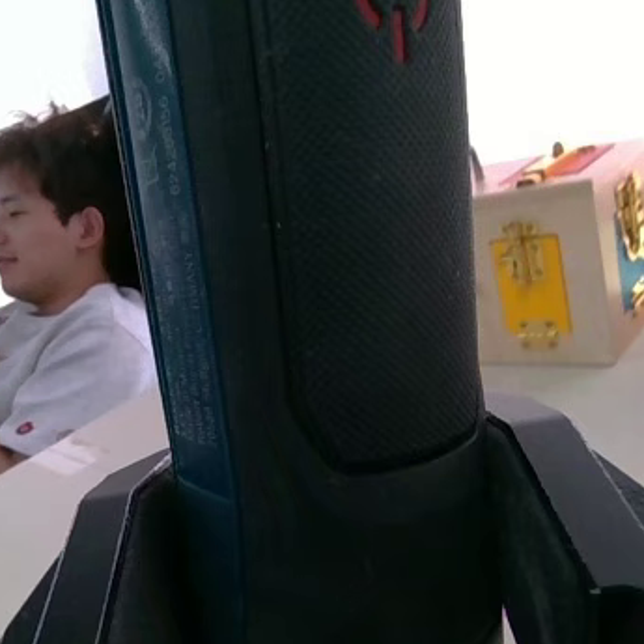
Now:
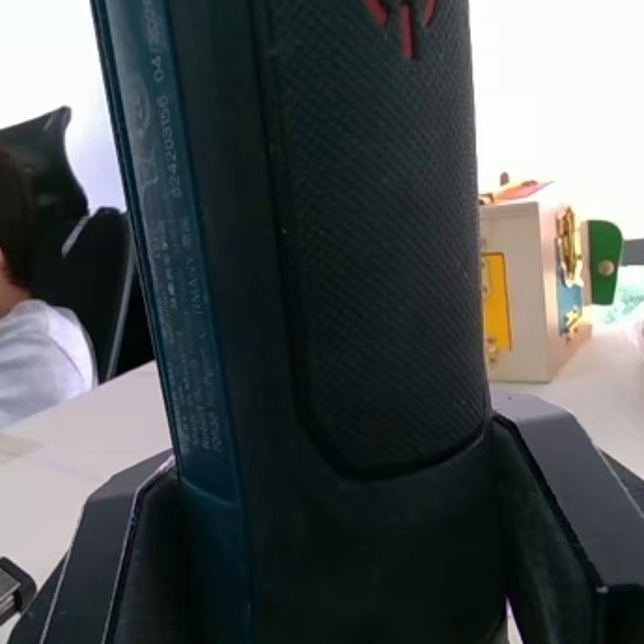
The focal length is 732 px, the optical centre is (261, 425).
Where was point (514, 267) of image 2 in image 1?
[569, 248]
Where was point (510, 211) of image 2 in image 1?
[562, 190]
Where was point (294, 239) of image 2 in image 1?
on the gripper
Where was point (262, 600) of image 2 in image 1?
on the gripper
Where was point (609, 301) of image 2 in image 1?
out of view
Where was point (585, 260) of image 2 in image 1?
out of view
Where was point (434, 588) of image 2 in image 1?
on the gripper
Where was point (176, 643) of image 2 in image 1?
on the gripper
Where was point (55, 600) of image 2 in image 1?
on the gripper
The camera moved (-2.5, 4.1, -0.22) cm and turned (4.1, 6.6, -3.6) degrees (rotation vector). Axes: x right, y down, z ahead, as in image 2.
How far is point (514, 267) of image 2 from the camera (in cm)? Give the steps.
In image 1: (569, 248)
Lens distortion: small
With the camera's turn undone = (569, 248) rotated by (-4.1, -6.6, 3.6) degrees = (479, 325)
Disparity in y = 325 − 267 = 58 px
Pixels from centre = 325 − 425 = -100 px
Depth = (focal length × move down − pixels from centre × move ahead) ÷ disparity = (732 × 4.1 − (-100) × (-0.22)) ÷ 58 = (3001.2 − 22) ÷ 58 = 2979.2 ÷ 58 = 51.4 cm
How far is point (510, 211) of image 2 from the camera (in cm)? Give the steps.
In image 1: (562, 190)
Lens distortion: small
With the camera's turn undone = (562, 190) rotated by (-4.1, -6.6, 3.6) degrees = (474, 270)
Disparity in y = 270 − 211 = 59 px
Pixels from centre = 270 − 425 = -155 px
Depth = (focal length × move down − pixels from centre × move ahead) ÷ disparity = (732 × 4.1 − (-155) × (-0.22)) ÷ 59 = (3001.2 − 34.1) ÷ 59 = 2967.1 ÷ 59 = 50.3 cm
